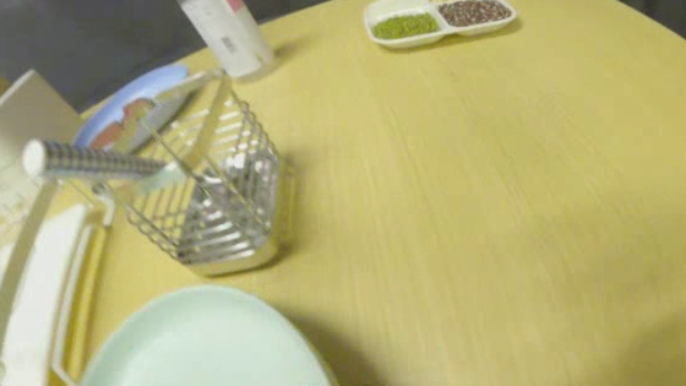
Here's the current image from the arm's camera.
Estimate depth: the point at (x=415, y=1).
~42.3 centimetres

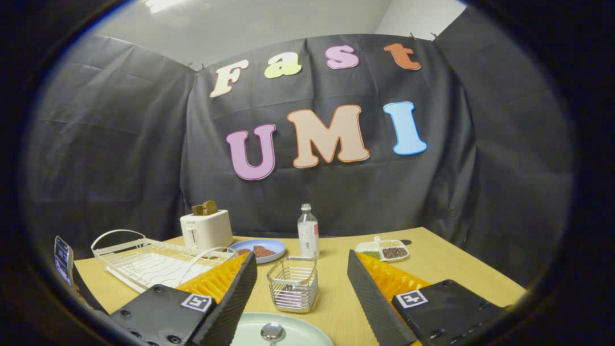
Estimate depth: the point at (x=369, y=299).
~8.0 centimetres

